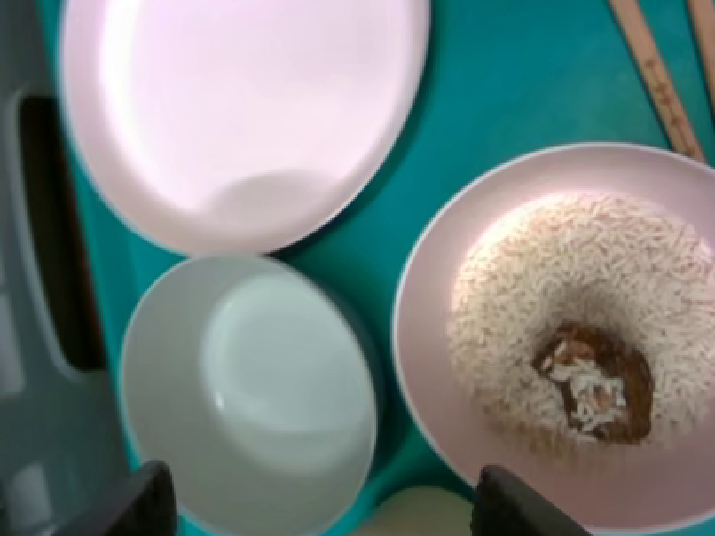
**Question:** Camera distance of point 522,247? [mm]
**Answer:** I'd estimate 214mm.

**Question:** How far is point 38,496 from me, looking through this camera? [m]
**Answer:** It's 0.264m away.

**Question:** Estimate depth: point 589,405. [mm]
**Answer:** Depth: 201mm.

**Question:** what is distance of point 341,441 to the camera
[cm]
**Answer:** Point 341,441 sits about 25.8cm away.

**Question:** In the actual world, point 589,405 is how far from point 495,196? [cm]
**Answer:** About 7.9cm apart.

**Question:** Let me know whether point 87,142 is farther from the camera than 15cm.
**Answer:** yes

